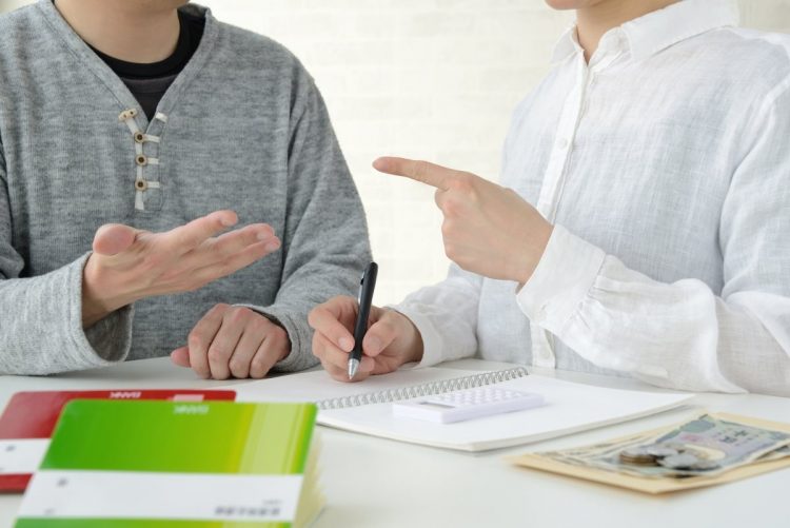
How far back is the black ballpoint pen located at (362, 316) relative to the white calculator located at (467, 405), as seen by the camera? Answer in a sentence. It's 0.8 feet deeper.
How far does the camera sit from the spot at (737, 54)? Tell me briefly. 5.0 feet from the camera.
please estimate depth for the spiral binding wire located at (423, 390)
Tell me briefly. Maybe 4.4 feet.
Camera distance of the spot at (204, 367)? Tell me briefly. 4.9 feet, roughly.
